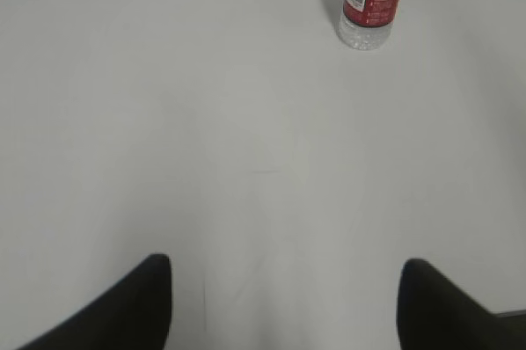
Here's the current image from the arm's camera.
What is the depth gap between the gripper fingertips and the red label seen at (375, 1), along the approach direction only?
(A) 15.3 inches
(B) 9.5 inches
A
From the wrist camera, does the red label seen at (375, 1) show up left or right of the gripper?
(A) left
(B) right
B
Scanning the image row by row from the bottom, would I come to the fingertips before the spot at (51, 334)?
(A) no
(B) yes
A
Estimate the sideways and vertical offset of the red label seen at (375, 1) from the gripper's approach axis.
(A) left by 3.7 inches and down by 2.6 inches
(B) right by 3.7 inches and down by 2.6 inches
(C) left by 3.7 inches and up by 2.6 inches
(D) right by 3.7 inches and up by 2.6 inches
D
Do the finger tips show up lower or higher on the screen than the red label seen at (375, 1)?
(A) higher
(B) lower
B
